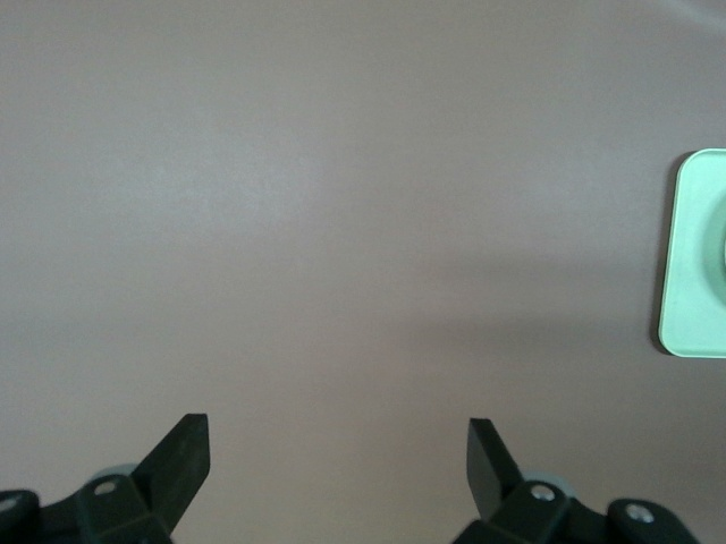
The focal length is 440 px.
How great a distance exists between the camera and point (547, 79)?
53.8 centimetres

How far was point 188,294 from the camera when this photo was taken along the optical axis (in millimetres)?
569

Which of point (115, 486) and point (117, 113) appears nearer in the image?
point (115, 486)

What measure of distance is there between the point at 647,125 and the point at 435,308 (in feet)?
1.150

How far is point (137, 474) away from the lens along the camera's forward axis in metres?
0.117

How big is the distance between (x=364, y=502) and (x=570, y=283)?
0.405 meters

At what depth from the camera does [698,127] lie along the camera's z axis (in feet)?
1.787

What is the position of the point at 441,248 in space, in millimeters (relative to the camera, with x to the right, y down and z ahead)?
(96, -36, 562)

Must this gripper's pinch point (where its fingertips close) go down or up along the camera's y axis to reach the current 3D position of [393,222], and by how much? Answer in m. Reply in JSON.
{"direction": "up", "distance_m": 0.131}

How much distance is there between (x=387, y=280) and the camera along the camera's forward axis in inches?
22.33

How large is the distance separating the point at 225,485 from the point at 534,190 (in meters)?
0.570

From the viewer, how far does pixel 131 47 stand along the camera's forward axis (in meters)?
0.532

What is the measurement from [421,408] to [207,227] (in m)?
0.367

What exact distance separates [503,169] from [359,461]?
0.430 meters

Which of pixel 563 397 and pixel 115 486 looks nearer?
pixel 115 486

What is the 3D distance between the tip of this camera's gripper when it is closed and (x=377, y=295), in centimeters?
40.8

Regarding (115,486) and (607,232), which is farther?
(607,232)

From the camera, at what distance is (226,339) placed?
576 millimetres

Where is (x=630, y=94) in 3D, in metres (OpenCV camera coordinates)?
(0.327, -0.226, 0.540)

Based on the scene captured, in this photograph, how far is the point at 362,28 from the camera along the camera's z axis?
1.739 ft

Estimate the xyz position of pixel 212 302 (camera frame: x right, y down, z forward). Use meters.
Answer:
(-0.200, 0.033, 0.570)

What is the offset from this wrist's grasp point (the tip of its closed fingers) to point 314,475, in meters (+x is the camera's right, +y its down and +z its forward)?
(-0.060, 0.210, 0.434)

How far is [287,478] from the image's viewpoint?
23.60 inches

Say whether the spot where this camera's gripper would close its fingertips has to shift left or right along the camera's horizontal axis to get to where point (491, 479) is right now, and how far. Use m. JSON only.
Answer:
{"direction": "right", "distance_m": 0.045}
